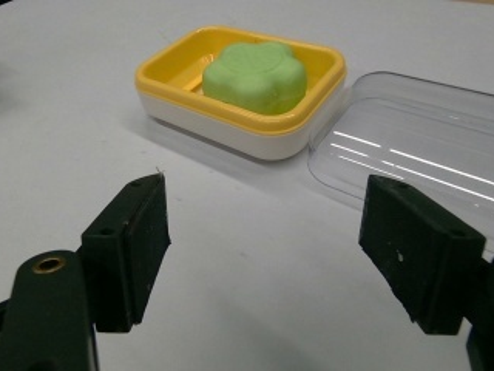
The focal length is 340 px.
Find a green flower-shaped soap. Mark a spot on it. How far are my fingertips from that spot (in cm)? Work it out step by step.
Where the fingertips would meet: at (262, 204), depth ≈ 11.2 cm
Green flower-shaped soap: at (255, 76), depth ≈ 19.5 cm
Forward = object depth − fingertip depth = 19.5 − 11.2 = 8.3 cm
Right of the fingertips ≈ 0.3 cm
Down from the fingertips ≈ -7.0 cm
Total distance = √(forward² + right² + down²) = √(8.3² + 0.3² + (-7.0)²) = 10.9 cm
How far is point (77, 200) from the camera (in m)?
0.207
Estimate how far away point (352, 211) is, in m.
0.180
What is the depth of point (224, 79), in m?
0.201
